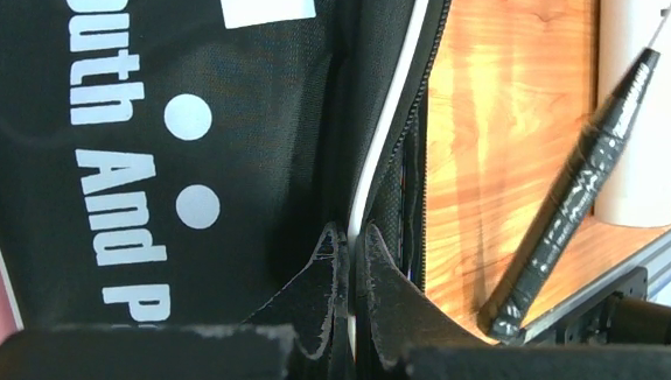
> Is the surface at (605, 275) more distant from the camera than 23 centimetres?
yep
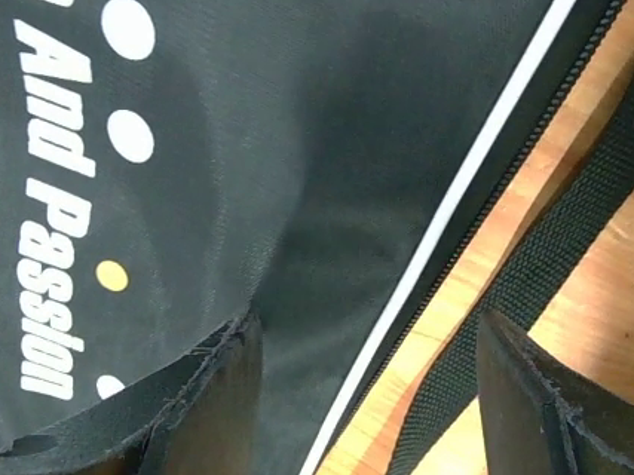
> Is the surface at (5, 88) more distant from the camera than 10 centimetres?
yep
